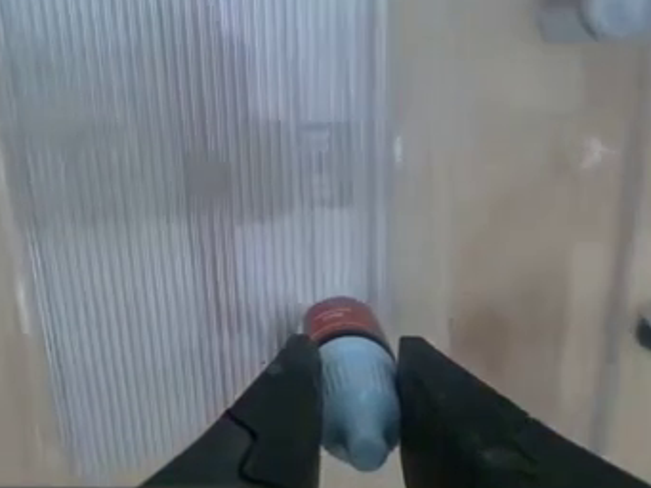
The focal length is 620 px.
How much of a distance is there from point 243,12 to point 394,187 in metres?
0.074

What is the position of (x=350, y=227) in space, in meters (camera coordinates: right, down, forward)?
(0.008, -0.005, 0.212)

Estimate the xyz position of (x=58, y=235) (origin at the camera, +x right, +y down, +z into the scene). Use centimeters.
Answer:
(-8.5, -0.3, 19.3)

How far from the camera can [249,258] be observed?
207mm

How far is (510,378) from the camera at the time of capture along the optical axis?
240mm

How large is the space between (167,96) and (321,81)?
0.049m

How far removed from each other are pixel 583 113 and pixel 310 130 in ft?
0.316

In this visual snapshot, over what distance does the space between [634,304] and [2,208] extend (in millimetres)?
230

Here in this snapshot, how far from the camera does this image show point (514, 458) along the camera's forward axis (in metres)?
0.065

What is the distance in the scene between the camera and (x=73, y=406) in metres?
0.206

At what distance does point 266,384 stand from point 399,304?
142mm

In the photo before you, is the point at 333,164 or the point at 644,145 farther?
the point at 644,145

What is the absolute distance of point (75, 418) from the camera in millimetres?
207

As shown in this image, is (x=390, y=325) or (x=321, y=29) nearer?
(x=321, y=29)

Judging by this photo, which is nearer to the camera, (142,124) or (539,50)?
(142,124)

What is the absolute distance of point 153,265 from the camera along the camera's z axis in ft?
0.660

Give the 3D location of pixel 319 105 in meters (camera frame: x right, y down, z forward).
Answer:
(-0.002, -0.044, 0.201)

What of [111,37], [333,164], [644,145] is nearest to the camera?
[111,37]

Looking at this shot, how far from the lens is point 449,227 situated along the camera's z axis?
22.0cm

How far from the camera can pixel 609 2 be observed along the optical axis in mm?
187

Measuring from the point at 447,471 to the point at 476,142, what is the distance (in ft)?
0.526

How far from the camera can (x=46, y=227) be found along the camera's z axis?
7.54 inches

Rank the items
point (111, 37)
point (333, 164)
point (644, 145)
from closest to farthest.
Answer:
1. point (111, 37)
2. point (333, 164)
3. point (644, 145)
